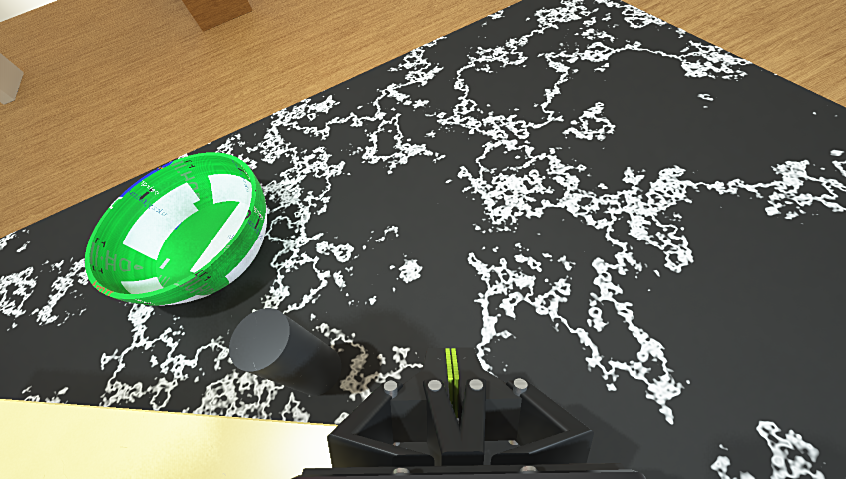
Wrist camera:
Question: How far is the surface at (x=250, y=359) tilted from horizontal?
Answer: approximately 0°

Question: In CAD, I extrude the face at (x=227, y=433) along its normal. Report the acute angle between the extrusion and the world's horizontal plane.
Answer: approximately 90°

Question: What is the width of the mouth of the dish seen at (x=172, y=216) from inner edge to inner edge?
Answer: approximately 110 mm

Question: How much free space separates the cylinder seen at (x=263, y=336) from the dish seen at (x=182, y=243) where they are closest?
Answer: approximately 65 mm

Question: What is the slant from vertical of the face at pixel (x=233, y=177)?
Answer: approximately 22°

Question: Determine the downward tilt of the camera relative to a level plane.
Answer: approximately 57°

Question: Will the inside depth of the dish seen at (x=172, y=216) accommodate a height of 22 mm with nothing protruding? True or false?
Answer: true

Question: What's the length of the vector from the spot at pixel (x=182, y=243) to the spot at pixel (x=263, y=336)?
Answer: approximately 168 mm

